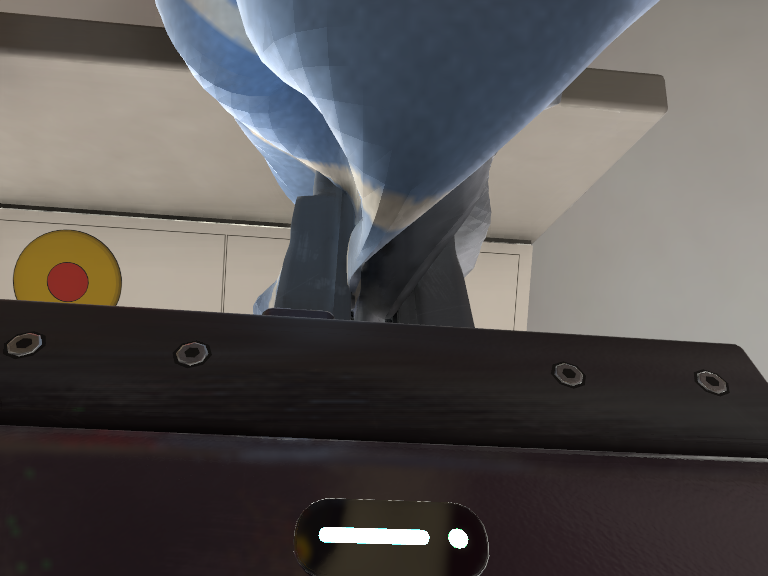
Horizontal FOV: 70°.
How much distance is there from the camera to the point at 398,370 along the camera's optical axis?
7.2 centimetres

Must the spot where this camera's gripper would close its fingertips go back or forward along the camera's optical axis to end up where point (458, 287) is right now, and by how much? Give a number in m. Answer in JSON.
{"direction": "back", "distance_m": 0.053}

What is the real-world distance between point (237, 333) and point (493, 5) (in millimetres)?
54

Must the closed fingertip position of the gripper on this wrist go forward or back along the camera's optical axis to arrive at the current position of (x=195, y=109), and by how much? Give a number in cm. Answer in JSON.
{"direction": "forward", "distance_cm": 8.6}

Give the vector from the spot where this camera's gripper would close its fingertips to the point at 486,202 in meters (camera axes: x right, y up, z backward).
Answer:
(0.036, -0.005, -0.009)

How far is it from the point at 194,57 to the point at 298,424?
92 millimetres

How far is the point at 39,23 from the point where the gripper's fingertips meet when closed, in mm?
163

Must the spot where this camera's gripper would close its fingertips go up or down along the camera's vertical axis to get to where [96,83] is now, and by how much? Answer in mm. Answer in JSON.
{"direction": "up", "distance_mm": 54}

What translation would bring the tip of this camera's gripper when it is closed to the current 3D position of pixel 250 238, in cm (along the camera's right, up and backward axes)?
(-8.6, 0.2, -20.7)

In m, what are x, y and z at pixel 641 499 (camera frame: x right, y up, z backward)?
(0.028, -0.023, -0.060)

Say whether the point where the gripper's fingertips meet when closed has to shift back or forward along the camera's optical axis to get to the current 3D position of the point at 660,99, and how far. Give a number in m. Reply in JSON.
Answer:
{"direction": "forward", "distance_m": 0.075}

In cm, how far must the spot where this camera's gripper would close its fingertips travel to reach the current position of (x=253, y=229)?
22.3

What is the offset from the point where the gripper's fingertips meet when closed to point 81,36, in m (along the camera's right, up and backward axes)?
(-0.117, 0.069, -0.058)

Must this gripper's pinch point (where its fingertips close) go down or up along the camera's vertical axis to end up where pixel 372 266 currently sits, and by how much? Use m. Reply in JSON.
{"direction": "down", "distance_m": 0.028}

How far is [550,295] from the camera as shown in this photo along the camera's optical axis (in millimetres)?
540

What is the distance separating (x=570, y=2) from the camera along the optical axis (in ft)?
0.23

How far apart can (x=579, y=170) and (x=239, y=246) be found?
21.8cm

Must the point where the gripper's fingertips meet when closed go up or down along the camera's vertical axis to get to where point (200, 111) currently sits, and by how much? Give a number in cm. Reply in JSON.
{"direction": "up", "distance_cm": 4.8}

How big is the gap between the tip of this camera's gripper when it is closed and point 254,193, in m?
0.19

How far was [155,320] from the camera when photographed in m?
0.07
